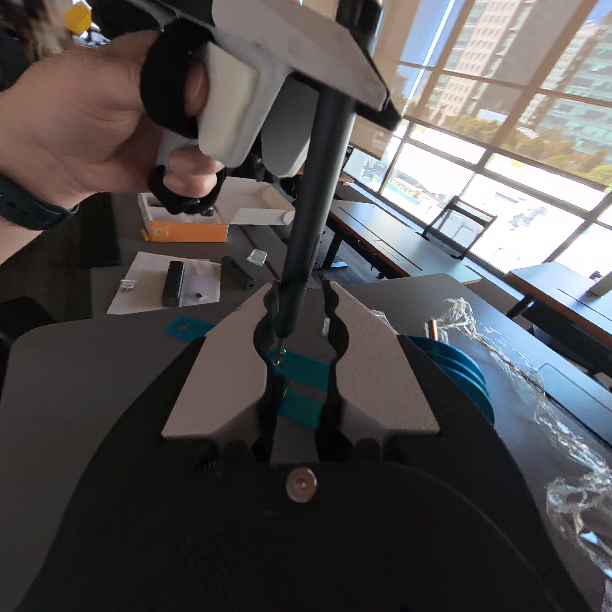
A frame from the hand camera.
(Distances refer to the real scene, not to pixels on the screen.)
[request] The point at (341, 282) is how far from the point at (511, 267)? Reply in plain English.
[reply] Around 2.10 m.
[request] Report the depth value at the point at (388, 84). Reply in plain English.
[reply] Maybe 3.67 m.
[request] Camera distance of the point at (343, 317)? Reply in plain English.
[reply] About 0.10 m.
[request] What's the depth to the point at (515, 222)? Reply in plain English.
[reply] The depth is 2.89 m.
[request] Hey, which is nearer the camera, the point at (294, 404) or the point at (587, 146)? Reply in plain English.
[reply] Going with the point at (294, 404).
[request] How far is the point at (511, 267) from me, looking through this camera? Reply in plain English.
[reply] 2.98 m, roughly.
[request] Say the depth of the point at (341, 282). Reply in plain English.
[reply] It's roughly 2.52 m from the lens.
